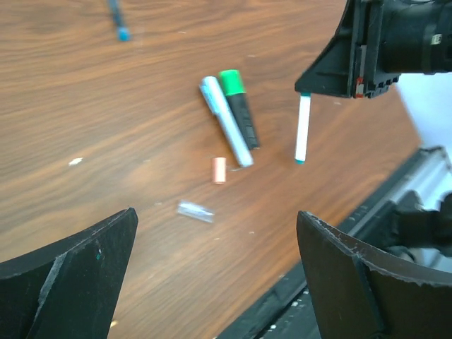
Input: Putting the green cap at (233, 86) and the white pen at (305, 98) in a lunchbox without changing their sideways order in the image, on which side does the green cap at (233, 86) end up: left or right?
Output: Left
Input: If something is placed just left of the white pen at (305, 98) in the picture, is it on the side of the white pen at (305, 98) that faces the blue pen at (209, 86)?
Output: Yes
